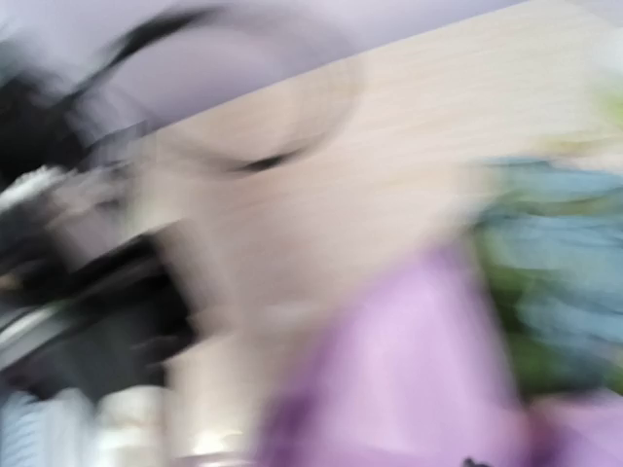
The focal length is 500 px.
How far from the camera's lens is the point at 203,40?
0.663m

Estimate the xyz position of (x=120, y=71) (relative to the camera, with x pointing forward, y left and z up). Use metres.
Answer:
(0.656, 0.263, 0.229)

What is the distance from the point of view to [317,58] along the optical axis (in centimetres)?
73.4

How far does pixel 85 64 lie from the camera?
0.633m

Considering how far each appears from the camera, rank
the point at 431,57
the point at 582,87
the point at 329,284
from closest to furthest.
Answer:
the point at 329,284 → the point at 582,87 → the point at 431,57

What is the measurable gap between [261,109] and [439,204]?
11.84 inches

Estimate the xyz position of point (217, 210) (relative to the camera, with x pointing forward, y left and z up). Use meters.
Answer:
(0.524, 0.095, 0.025)

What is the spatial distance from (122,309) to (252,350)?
0.212 meters

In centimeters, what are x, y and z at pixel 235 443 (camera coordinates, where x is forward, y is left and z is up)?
(34.1, 5.2, -15.1)

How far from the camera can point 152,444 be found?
184mm

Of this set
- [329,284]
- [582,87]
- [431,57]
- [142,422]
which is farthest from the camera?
[431,57]

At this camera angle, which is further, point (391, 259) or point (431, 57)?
point (431, 57)

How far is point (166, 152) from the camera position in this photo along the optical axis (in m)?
0.634

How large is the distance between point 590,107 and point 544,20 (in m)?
0.226

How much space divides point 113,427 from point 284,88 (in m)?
0.564

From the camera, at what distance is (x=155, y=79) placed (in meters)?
0.680

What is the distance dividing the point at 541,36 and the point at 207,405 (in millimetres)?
610

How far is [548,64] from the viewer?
1.834ft

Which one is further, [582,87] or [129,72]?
[129,72]

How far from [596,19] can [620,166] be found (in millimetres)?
324

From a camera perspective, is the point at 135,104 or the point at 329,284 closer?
the point at 329,284

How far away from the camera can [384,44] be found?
0.745 metres

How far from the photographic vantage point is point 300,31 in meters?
0.695
